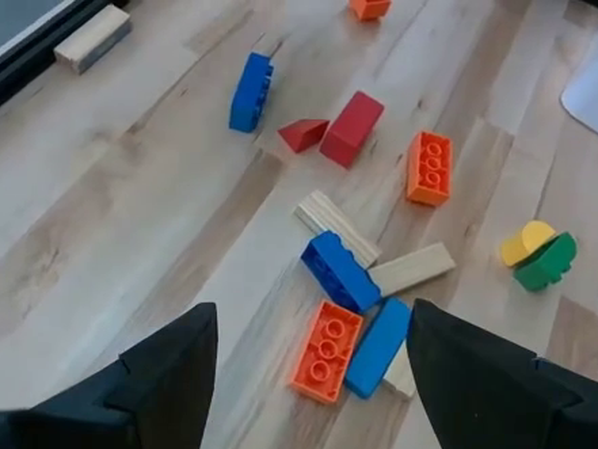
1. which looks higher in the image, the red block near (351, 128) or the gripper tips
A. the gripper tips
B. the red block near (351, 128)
B
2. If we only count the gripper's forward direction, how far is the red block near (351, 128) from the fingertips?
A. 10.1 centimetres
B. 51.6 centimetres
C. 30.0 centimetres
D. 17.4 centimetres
C
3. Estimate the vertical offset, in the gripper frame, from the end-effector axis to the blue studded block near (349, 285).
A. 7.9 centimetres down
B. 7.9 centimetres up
A
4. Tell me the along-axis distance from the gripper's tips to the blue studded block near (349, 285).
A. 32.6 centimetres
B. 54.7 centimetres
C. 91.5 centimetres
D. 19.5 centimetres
D
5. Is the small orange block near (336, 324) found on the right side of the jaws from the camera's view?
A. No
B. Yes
B
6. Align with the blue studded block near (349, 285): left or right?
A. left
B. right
B
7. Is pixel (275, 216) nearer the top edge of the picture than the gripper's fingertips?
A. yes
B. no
A
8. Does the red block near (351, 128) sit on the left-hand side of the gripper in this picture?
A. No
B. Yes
A
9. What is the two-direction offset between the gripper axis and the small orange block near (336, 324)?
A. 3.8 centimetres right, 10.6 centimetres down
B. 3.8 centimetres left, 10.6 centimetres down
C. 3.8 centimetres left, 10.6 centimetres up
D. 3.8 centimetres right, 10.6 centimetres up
A
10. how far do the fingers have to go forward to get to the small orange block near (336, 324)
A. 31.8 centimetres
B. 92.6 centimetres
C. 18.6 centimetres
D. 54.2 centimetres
C
